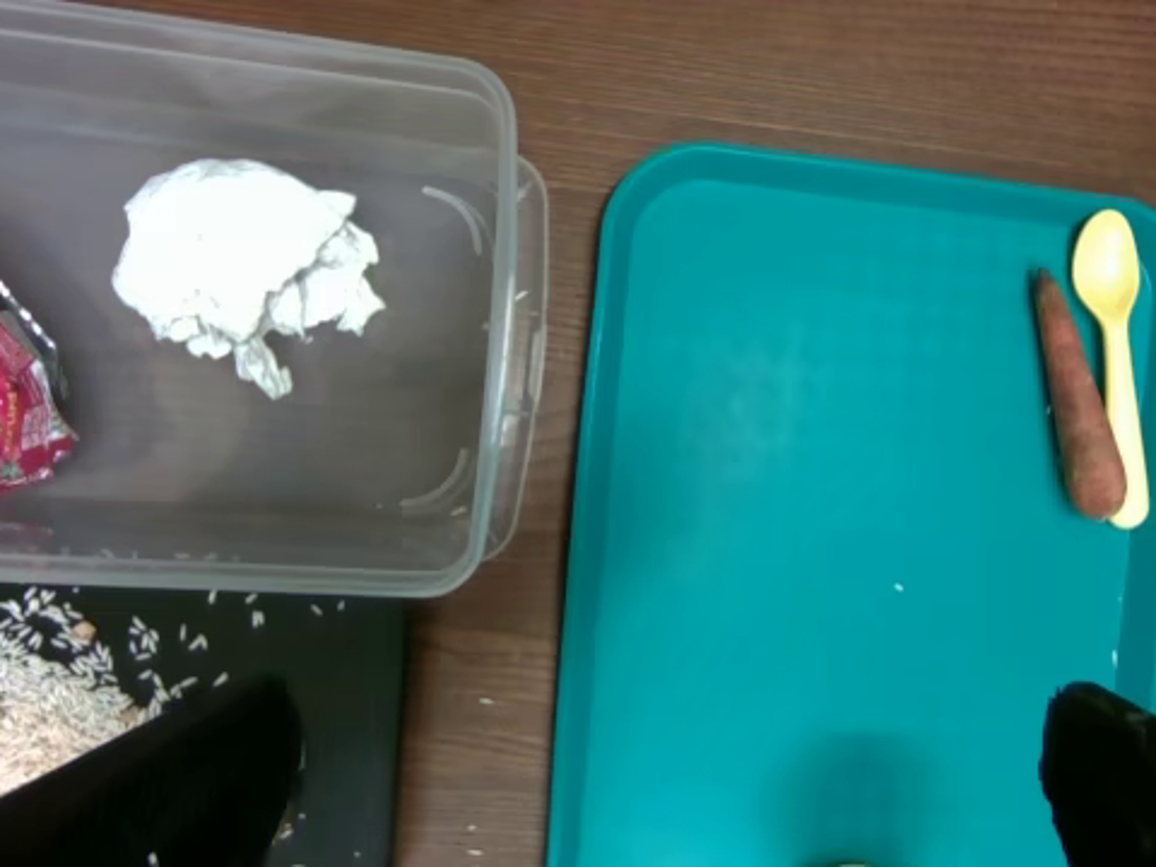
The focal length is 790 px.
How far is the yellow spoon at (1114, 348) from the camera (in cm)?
39.8
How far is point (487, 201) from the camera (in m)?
0.362
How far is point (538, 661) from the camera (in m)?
0.374
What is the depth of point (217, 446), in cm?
35.3
